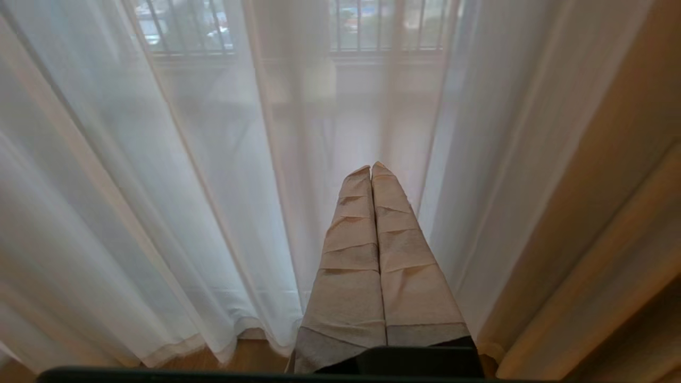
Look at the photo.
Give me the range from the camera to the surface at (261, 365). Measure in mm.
Around 1260 mm.

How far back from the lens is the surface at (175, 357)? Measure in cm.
That's 127.7 cm.

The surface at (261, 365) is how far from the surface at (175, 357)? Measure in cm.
It's about 32.9 cm.

